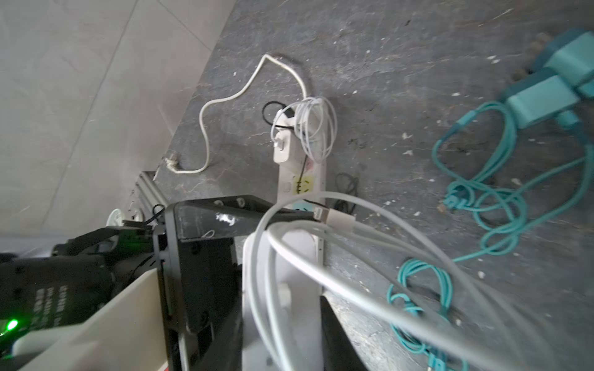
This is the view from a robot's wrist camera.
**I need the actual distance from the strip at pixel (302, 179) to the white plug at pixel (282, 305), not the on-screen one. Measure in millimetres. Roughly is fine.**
276 millimetres.

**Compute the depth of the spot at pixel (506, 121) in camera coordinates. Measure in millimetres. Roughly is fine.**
237 millimetres.

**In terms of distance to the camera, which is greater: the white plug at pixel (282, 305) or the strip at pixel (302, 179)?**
The strip.

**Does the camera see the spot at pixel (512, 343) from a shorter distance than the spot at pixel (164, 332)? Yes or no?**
No.

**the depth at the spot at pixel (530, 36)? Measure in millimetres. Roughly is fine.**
250 millimetres.

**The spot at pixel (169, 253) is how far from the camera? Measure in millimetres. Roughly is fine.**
124 millimetres.

